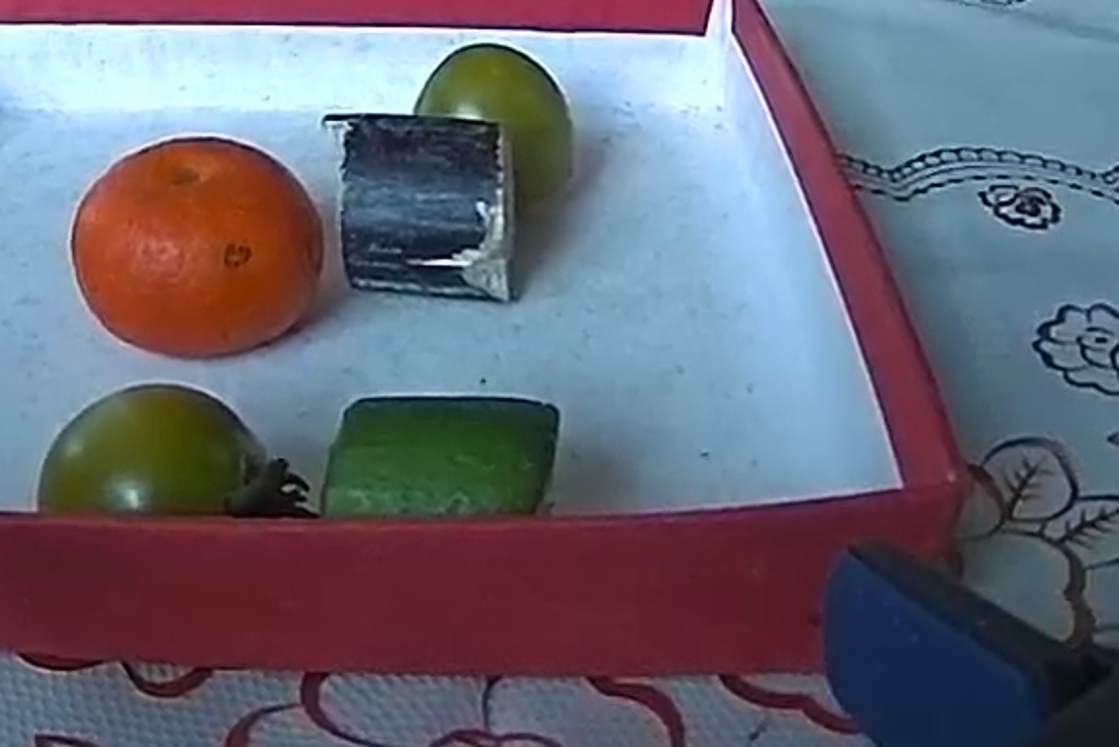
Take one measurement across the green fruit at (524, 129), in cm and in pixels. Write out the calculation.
Real span ≈ 3.4 cm
Edges: (445, 60), (572, 170)
Span in pixels = √((572 − 445)² + (170 − 60)²) = 168 px
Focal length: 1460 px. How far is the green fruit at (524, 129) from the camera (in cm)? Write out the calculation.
Depth = focal length × real span / span in pixels = 1460 × 3.4 / 168 = 29.5 cm
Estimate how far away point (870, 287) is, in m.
0.222
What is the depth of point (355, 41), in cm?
34.4
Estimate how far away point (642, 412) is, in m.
0.244
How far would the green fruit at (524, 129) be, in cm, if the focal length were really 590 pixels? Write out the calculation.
Depth = focal length × real span / span in pixels = 590 × 3.4 / 168 = 11.9 cm
